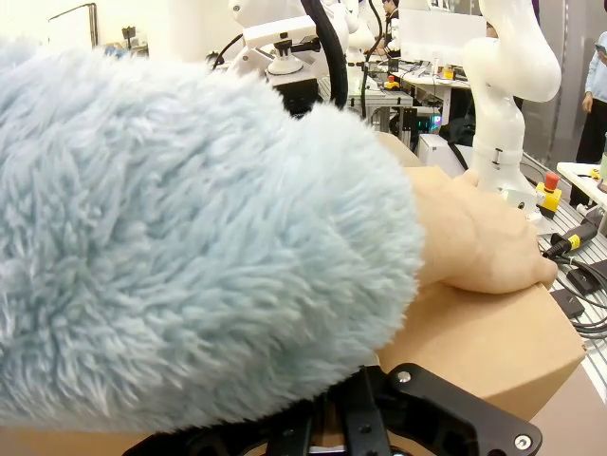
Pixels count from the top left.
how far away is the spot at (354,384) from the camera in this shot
3.7 inches
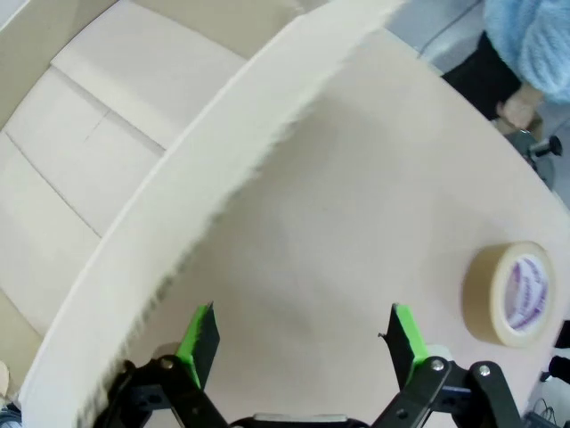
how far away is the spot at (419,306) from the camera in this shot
11.0 inches
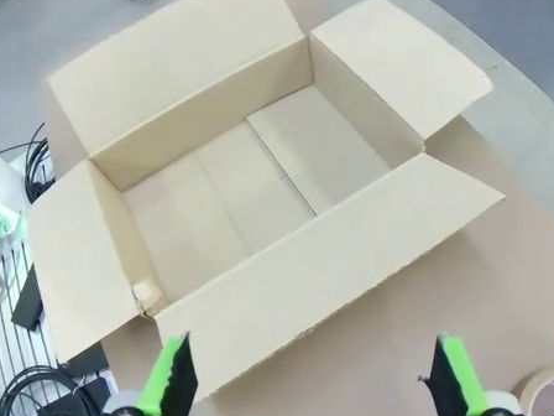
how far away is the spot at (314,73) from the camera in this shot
25.6 inches
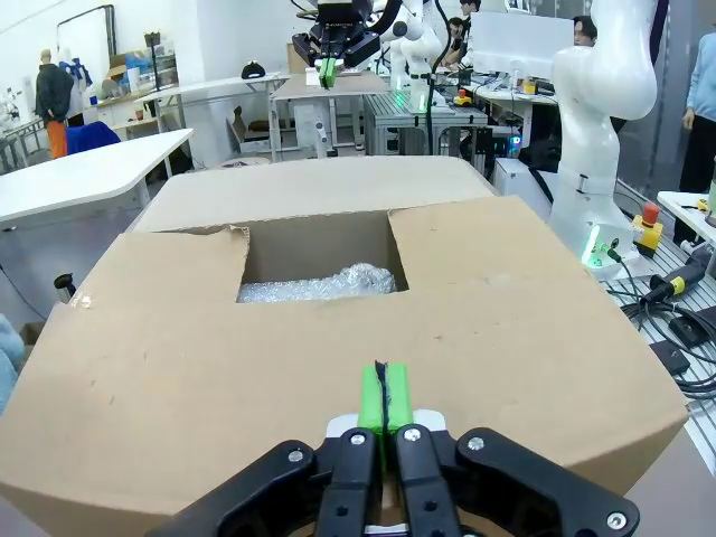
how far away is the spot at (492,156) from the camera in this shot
90.2 inches
